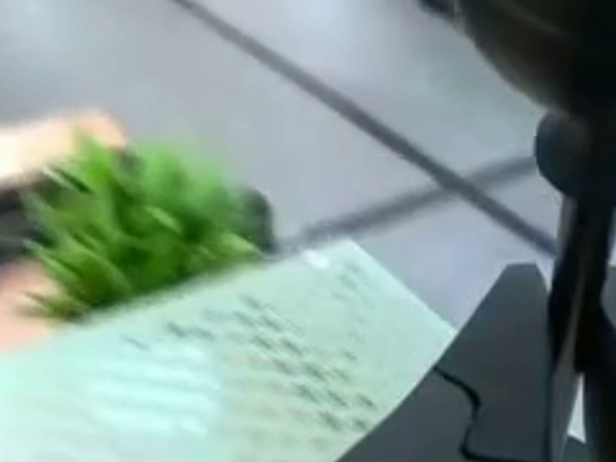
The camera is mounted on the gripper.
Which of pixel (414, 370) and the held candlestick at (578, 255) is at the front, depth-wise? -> The held candlestick at (578, 255) is in front.
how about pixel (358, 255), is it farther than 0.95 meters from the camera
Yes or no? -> No.
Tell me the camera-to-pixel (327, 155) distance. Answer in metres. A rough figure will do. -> 2.5 meters, roughly.
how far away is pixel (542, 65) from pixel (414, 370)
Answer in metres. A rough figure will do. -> Roughly 0.3 meters in a straight line.
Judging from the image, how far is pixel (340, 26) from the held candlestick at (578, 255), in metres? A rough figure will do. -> Looks like 3.3 meters.
